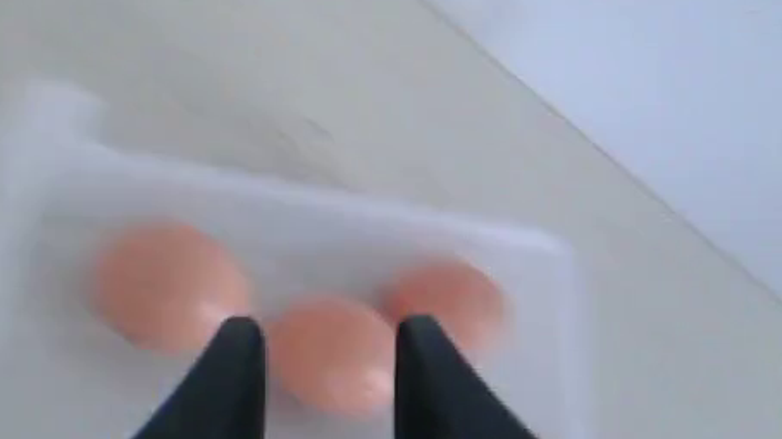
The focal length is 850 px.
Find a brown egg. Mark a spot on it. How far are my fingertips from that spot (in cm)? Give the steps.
Where the fingertips would meet: at (338, 374), depth ≈ 12.0 cm
Brown egg: at (166, 286), depth ≈ 28.0 cm
Ahead = object depth − fingertip depth = 28.0 − 12.0 = 16.0 cm
Right of the fingertips ≈ -5.7 cm
Down from the fingertips ≈ 1.3 cm
Total distance = √(ahead² + right² + down²) = √(16.0² + (-5.7)² + 1.3²) = 17.0 cm
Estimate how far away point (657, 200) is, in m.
0.51
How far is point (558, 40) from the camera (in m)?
0.46
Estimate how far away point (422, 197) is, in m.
0.41
